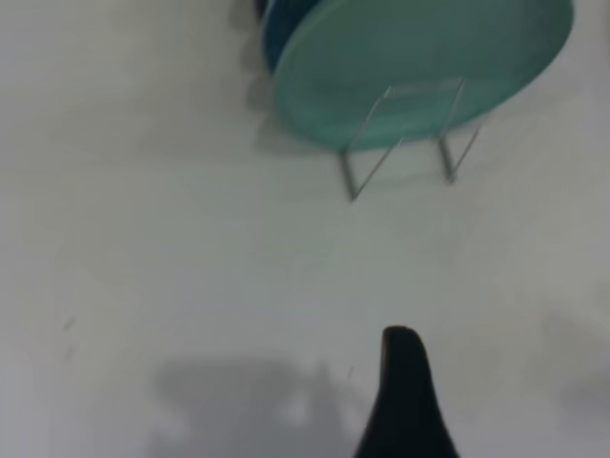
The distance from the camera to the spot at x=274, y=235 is 47cm.
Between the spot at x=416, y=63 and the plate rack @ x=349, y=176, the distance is 11cm.
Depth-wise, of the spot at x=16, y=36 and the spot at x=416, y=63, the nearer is the spot at x=416, y=63.
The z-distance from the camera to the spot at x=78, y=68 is 50cm.
